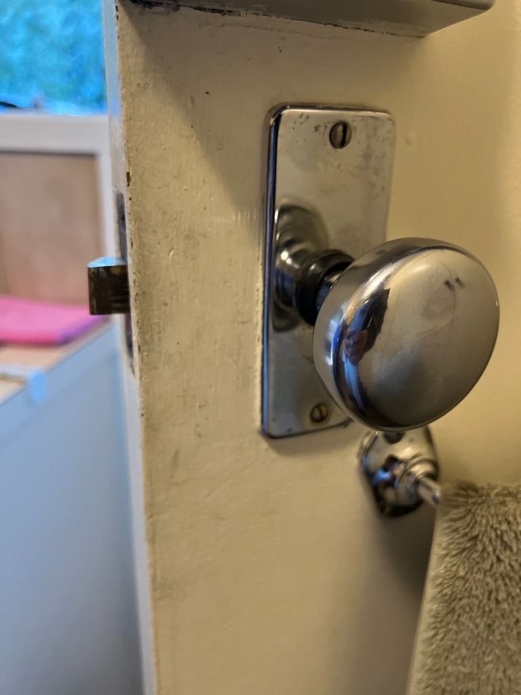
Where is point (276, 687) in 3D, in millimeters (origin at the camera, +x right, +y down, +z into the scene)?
(7, 157, 241)

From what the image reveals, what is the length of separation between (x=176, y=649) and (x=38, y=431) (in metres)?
0.44

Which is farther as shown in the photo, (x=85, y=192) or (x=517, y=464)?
(x=85, y=192)

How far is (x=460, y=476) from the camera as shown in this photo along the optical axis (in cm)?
25

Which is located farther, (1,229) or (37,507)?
(1,229)

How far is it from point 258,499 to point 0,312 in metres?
0.68

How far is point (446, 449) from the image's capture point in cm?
24

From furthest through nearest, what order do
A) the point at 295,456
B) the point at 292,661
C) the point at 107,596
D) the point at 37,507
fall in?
the point at 107,596 > the point at 37,507 > the point at 292,661 > the point at 295,456

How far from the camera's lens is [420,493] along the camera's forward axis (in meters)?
0.21

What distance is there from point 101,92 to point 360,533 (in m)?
0.81

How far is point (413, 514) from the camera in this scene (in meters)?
0.24

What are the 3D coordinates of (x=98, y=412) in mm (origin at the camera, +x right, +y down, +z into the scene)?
(-226, 90, 726)

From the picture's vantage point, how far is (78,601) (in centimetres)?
68

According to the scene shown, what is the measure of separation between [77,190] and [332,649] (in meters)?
0.71

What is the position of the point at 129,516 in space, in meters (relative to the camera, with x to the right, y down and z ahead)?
(-0.20, 0.25, 0.79)

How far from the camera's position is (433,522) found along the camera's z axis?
0.25 meters

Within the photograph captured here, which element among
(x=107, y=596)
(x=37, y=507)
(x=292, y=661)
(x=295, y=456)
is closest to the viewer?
(x=295, y=456)

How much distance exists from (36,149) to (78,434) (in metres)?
0.42

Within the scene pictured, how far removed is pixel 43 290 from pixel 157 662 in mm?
729

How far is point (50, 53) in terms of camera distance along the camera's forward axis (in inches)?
32.6

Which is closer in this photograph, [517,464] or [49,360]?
[517,464]

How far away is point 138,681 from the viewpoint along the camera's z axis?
32.4 inches

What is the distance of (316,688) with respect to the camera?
25 centimetres
